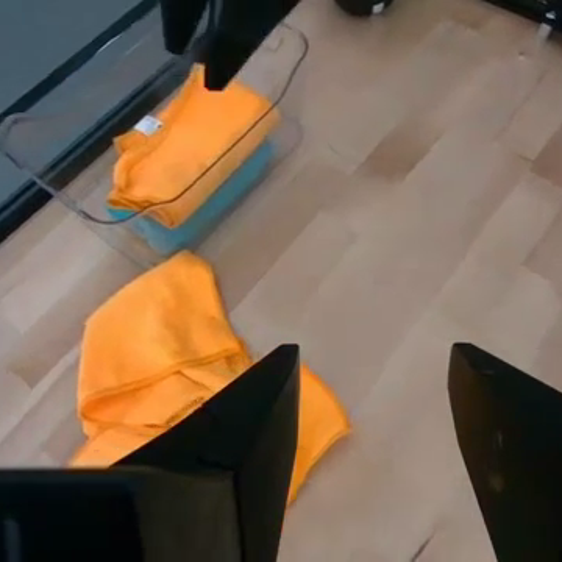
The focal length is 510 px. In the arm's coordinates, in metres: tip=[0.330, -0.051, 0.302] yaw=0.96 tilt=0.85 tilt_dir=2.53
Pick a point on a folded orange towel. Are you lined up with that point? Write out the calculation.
Folded orange towel: at (192, 139)
Going straight down, the gripper lands at: (340, 508)
Gap right in the image ≈ -0.135 m
Gap up in the image ≈ 0.312 m
Image right, in the arm's axes = (cos(yaw), sin(yaw)) = (cos(0.96), sin(0.96)) = (0.574, 0.819)
Image up, in the arm's axes = (-sin(yaw), cos(yaw)) = (-0.819, 0.574)
Move = gap right × image right + gap up × image up = -0.135 × (0.574, 0.819) + 0.312 × (-0.819, 0.574) = (-0.333, 0.069) m
Target = tip + move = (0.330, -0.051) + (-0.333, 0.069) = (-0.003, 0.018) m
Distance to move = √((-0.333)² + 0.069²) = 0.340 m
Lined up (within 0.02 m)? 0.340 ≥ 0.02, so no
